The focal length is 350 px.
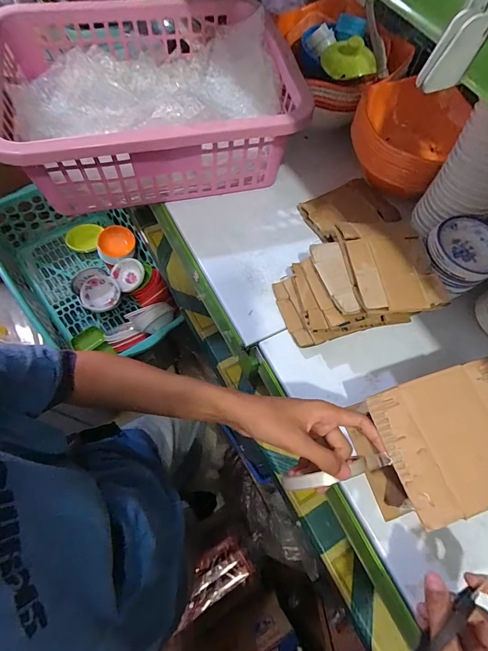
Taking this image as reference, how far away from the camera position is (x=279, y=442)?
324 millimetres

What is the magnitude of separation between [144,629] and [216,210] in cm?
57.2

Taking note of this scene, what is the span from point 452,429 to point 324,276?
21.1 cm

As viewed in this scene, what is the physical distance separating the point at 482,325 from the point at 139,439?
0.582 meters

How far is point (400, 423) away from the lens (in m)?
0.350

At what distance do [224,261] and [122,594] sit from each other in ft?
1.384

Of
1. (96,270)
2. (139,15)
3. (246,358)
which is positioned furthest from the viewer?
(96,270)

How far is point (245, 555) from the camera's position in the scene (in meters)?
0.781

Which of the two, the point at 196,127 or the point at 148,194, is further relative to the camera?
the point at 148,194

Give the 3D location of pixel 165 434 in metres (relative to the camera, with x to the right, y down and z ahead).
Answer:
(-0.165, 0.228, 0.729)

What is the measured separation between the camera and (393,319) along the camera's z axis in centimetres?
43.7

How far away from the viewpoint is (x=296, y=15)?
1.959ft

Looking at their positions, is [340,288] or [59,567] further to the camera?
[340,288]

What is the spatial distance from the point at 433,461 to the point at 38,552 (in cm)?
35.4

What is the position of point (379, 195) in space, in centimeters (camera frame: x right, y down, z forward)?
(22.3, -21.4, 57.0)

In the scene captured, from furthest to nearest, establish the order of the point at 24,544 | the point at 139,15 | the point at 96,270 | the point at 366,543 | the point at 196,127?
the point at 96,270
the point at 139,15
the point at 196,127
the point at 366,543
the point at 24,544

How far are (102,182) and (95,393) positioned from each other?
0.940 feet

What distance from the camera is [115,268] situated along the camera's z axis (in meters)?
0.881

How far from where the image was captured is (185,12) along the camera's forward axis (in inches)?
22.12

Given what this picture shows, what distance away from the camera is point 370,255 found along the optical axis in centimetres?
40.7

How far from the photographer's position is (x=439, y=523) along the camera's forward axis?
1.025 feet

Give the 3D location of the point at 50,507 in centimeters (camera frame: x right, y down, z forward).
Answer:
(-17.2, 16.2, 30.9)

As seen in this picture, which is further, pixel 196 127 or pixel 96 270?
pixel 96 270
